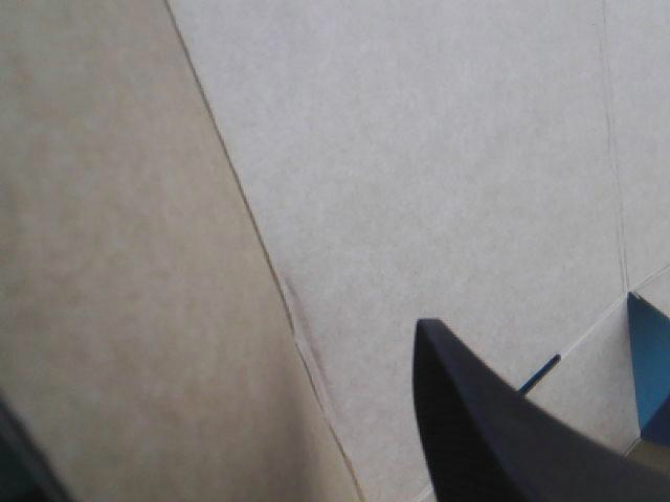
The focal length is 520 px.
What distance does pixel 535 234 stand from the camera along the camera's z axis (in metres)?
0.230

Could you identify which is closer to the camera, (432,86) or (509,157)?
(432,86)

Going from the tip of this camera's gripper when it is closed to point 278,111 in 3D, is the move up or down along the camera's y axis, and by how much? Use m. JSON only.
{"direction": "up", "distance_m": 0.066}

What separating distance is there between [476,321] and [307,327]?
0.083 meters

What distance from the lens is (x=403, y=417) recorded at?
0.202 metres

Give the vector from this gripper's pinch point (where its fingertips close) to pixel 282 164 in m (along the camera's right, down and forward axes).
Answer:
(-0.017, -0.050, 0.037)

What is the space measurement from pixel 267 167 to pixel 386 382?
95 millimetres

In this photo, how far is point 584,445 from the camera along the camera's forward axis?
0.226ft

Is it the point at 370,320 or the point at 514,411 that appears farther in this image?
the point at 370,320

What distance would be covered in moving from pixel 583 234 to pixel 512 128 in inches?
2.98

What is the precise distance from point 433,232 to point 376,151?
4.2 cm

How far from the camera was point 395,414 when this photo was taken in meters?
0.200

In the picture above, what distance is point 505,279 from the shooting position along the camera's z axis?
0.733 ft

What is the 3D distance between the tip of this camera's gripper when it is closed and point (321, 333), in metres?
0.055

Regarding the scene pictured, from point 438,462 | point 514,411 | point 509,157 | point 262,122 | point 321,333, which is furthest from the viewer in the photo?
point 509,157

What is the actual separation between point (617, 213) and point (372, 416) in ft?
0.545

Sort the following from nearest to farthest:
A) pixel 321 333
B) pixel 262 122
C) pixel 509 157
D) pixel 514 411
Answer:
pixel 514 411, pixel 262 122, pixel 321 333, pixel 509 157

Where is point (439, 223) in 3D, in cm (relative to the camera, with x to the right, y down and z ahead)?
(4.1, -0.1, 19.7)

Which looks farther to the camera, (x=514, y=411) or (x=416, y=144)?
(x=416, y=144)

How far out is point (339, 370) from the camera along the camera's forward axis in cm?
18.2

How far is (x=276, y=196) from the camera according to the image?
0.519 ft

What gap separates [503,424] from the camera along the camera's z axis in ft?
0.247

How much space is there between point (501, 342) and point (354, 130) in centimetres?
12.2

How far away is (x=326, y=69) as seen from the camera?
0.528 feet

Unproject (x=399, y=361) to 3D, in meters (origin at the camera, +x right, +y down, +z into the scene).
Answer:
(0.026, 0.052, 0.197)

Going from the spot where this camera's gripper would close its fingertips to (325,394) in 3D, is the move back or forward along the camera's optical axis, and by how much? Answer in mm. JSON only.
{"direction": "forward", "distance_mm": 59}

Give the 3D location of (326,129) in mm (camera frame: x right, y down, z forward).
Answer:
(-2, -31, 164)
